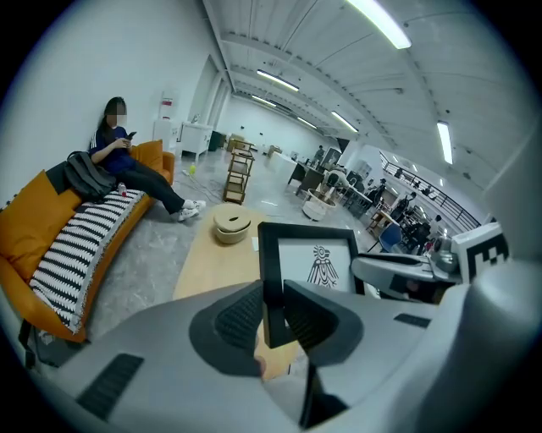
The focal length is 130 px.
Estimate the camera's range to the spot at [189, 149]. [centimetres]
243.8 cm from the camera.

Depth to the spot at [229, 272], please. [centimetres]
About 51.9 cm from the camera.

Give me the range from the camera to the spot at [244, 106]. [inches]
About 173.7 in.

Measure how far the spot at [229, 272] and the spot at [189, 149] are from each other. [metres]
Roughly 3.136 m.

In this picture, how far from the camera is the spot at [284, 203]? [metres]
Roughly 2.518 m from the viewpoint.

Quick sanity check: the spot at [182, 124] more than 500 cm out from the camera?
no

